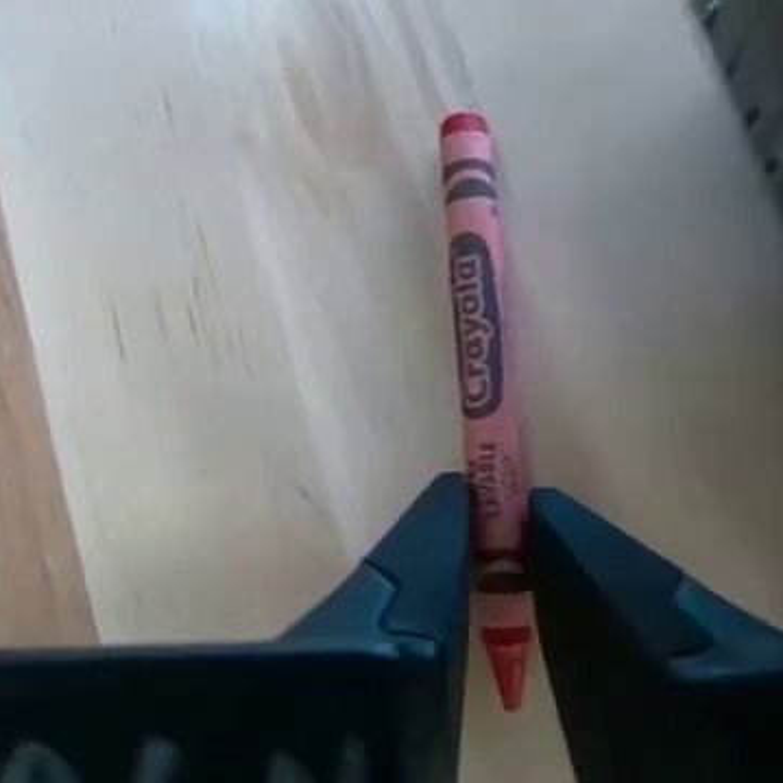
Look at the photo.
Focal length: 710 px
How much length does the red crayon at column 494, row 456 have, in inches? 3.4 in
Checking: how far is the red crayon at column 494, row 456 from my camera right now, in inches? 3.9 in
